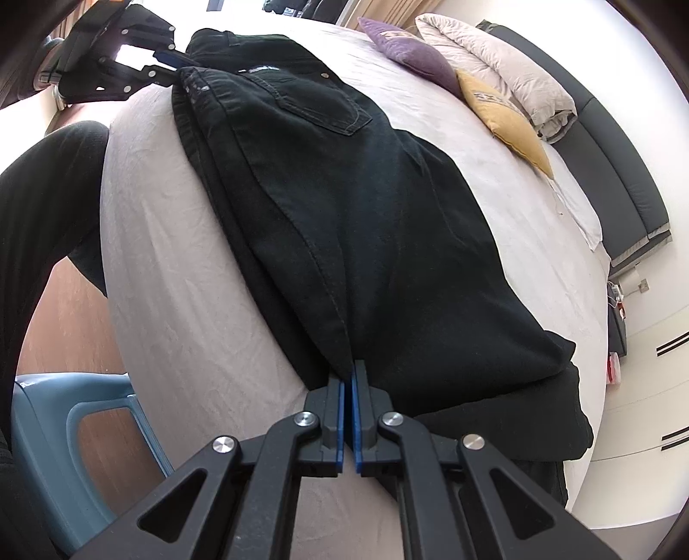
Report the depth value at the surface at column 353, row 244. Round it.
16 centimetres
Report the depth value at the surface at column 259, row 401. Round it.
12 centimetres
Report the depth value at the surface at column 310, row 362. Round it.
14 centimetres
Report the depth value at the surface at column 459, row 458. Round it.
6 centimetres
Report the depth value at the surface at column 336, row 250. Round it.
16 centimetres
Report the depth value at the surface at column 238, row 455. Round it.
6 centimetres
